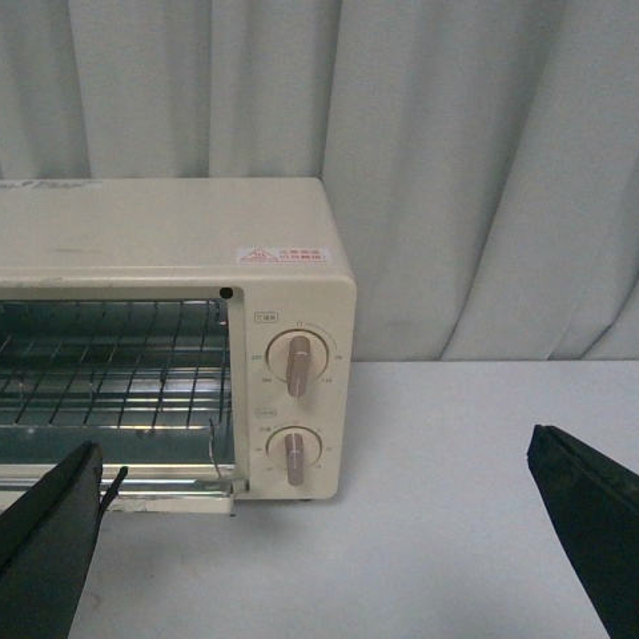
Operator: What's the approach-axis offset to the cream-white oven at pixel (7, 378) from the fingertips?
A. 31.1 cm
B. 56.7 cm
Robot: A
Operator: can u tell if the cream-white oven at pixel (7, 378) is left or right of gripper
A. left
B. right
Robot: A
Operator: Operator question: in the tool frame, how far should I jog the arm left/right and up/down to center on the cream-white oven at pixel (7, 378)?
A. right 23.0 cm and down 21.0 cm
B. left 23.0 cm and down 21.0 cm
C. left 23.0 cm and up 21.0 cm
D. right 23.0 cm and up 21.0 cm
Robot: B
